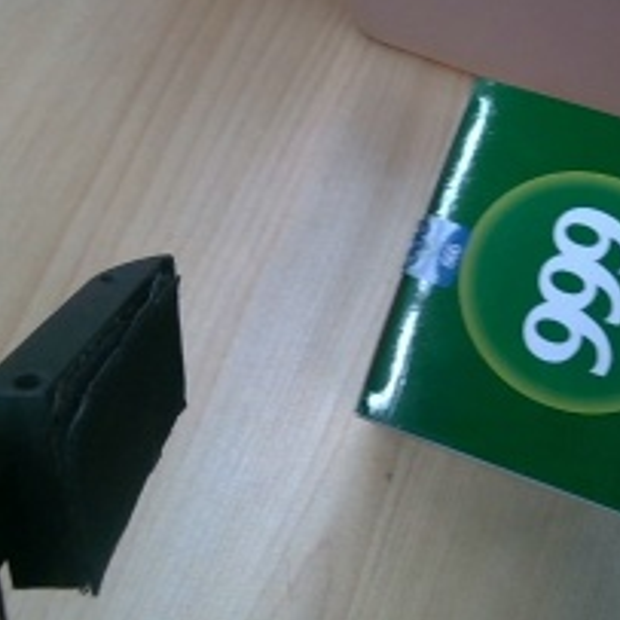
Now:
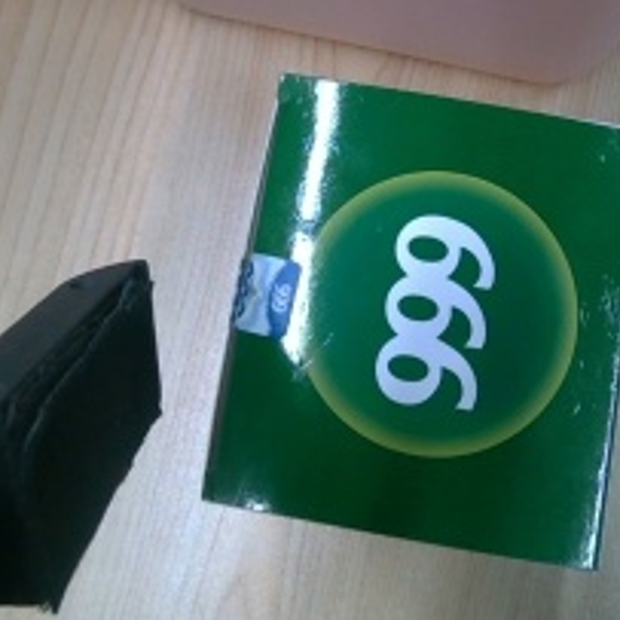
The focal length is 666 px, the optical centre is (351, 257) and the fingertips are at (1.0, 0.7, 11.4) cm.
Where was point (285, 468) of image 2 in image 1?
[432, 397]
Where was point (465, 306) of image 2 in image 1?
[609, 288]
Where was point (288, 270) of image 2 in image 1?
[459, 233]
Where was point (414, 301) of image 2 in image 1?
[565, 276]
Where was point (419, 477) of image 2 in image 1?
[549, 426]
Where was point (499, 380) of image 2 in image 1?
out of view
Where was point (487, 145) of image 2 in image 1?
out of view
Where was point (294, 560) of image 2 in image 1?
[381, 532]
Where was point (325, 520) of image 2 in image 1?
[457, 448]
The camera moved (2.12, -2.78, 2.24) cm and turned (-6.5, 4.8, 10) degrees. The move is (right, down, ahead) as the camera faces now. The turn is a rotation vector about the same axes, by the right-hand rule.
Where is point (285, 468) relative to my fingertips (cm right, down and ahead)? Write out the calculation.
Match in image 1: (432, 397)
Lens distortion: small
Without the rotation = (432, 397) rotated by (6.5, -4.8, -10) degrees = (391, 308)
Parallax in y = 308 - 468 = -160 px
Pixels from centre = 308 - 257 = 51 px
Depth = (focal length * move down - pixels from centre * move ahead) / parallax = (666 * (-2.78) - 51 * 2.24) / (-160) = (-1851.48 - 114.24) / (-160) = -1965.72 / (-160) = 12.3 cm
Right of the camera = (x - centre x) * depth / focal length = (285 - 351) * 12.3 / 666 = -1.2 cm
Down from the camera = (y - centre y) * depth / focal length = (468 - 257) * 12.3 / 666 = 3.9 cm
Offset = (right, down, depth) - fingertips = (-1.2, 3.9, 12.3) - (1.0, 0.7, 11.4) = (-2.2, 3.2, 0.9) cm
Is that point where the fingertips would close? no
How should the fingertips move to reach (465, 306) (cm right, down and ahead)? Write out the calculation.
Match in image 1: (609, 288)
Lens distortion: small
Without the rotation = (609, 288) rotated by (6.5, -4.8, -10) degrees = (543, 173)
Parallax in y = 173 - 306 = -133 px
Pixels from centre = 173 - 257 = -84 px
Depth = (focal length * move down - pixels from centre * move ahead) / parallax = (666 * (-2.78) - (-84) * 2.24) / (-133) = (-1851.48 - (-188.16)) / (-133) = -1663.32 / (-133) = 12.5 cm
Right of the camera = (x - centre x) * depth / focal length = (465 - 351) * 12.5 / 666 = 2.1 cm
Down from the camera = (y - centre y) * depth / focal length = (306 - 257) * 12.5 / 666 = 0.9 cm
Offset = (right, down, depth) - fingertips = (2.1, 0.9, 12.5) - (1.0, 0.7, 11.4) = (1.1, 0.2, 1.1) cm
Is that point where the fingertips would close? maybe
